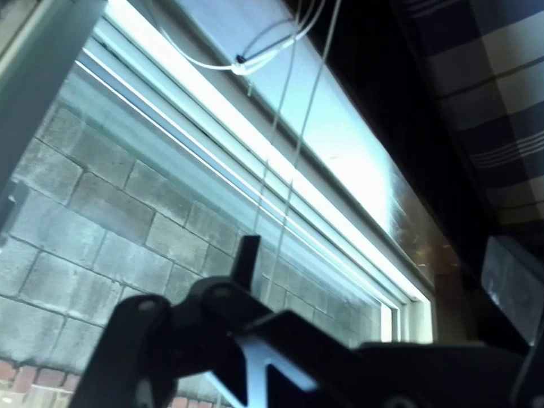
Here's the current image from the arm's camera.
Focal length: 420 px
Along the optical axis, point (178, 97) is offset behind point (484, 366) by 13 inches.
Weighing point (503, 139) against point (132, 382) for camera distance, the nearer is point (132, 382).
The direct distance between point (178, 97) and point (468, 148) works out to 20 inches.
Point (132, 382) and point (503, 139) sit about 28 inches from each other.
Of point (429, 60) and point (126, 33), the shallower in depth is point (126, 33).
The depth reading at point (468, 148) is 27 inches.
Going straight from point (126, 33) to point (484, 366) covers 15 inches.
